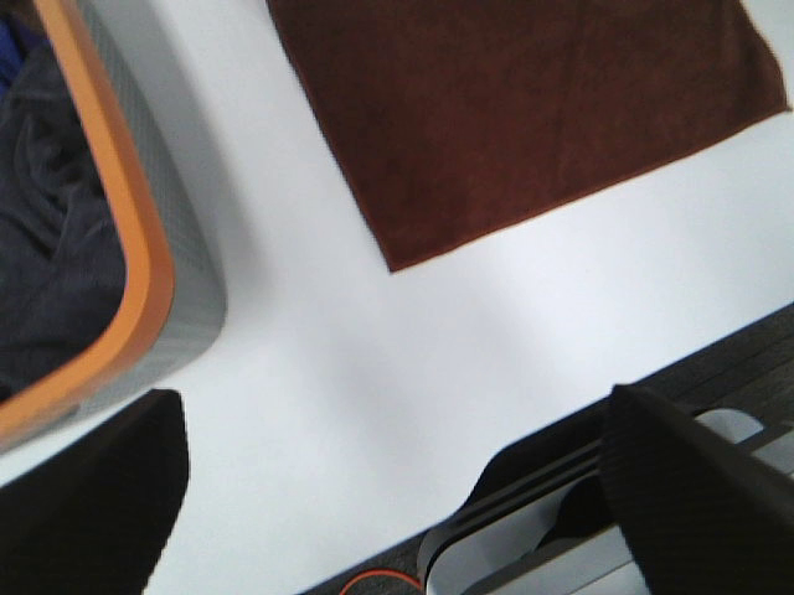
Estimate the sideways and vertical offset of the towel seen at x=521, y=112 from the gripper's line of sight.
0.100 meters to the right; 0.020 meters up
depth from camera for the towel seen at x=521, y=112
roughly 0.459 meters
